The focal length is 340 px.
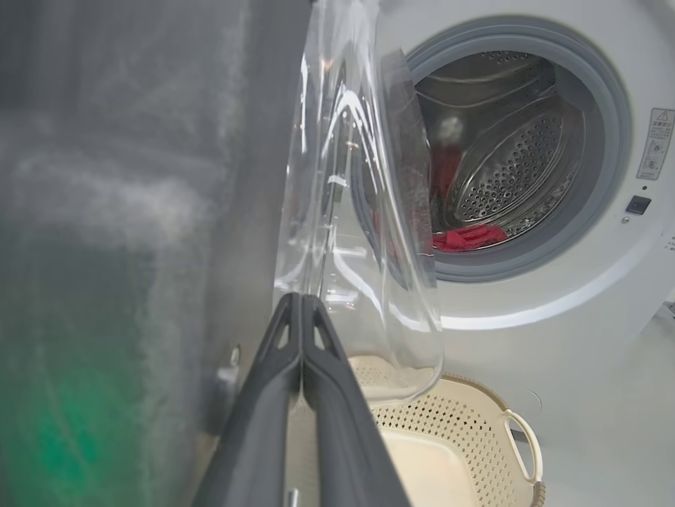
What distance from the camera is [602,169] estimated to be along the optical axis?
41.9cm

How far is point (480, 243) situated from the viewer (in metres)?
0.535

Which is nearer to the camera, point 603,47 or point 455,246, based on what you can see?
point 603,47

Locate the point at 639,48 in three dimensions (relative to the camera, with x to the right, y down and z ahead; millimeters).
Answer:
(302, -205, 356)

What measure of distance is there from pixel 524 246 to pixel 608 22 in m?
0.265

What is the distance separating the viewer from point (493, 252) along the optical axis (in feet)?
1.689

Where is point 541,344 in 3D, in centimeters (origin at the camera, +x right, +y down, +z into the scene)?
(31.2, 14.0, 53.7)

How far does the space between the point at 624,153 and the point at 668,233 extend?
11.7 centimetres

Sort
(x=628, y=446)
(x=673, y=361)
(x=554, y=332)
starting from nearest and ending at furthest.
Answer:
(x=554, y=332), (x=628, y=446), (x=673, y=361)

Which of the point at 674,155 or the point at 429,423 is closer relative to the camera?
the point at 674,155

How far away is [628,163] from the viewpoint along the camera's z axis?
0.411 m

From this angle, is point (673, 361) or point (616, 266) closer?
point (616, 266)

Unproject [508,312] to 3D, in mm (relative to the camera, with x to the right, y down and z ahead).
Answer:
(258, 89, 533)

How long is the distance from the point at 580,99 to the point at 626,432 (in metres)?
0.779

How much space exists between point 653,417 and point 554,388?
0.537 meters

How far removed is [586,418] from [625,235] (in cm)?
54.2

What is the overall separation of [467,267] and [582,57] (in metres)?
0.276

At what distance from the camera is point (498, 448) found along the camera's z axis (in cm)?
46.9

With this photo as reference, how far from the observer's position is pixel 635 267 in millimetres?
456

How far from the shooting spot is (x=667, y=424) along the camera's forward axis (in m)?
0.843

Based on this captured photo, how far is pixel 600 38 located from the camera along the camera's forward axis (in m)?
0.360

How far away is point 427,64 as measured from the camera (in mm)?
404

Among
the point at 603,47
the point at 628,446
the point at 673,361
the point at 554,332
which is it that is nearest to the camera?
the point at 603,47
